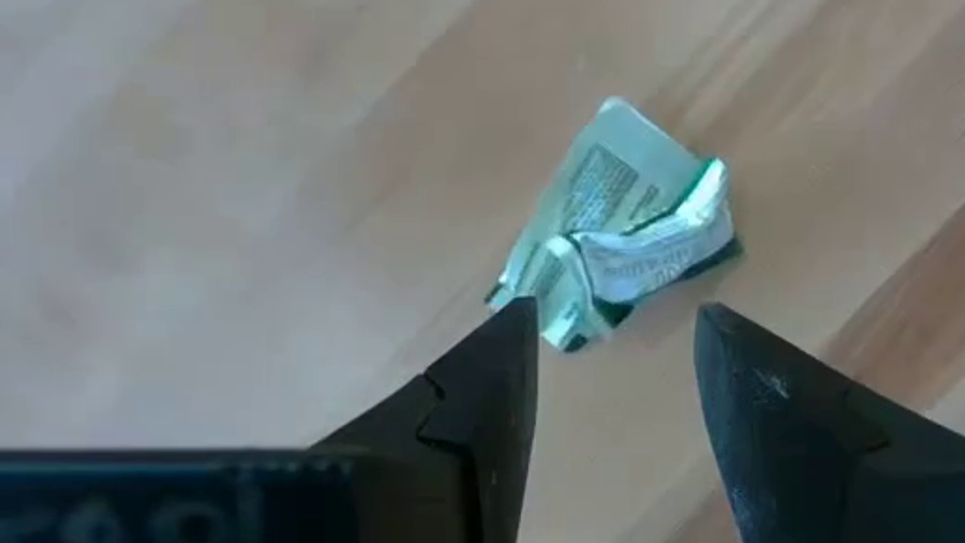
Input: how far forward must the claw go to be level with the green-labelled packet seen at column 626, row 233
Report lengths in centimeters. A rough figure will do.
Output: 5 centimeters
